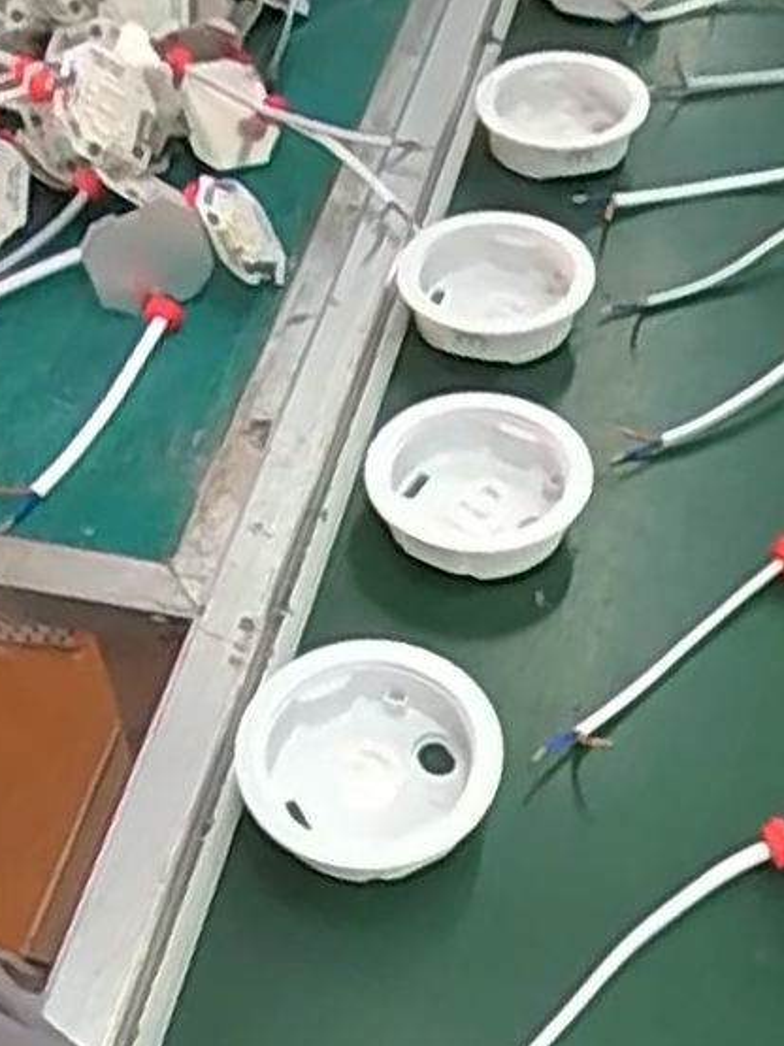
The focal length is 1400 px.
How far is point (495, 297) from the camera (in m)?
0.529
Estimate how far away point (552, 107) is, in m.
0.607
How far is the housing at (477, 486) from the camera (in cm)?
47.0
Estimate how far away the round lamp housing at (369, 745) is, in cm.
39.6
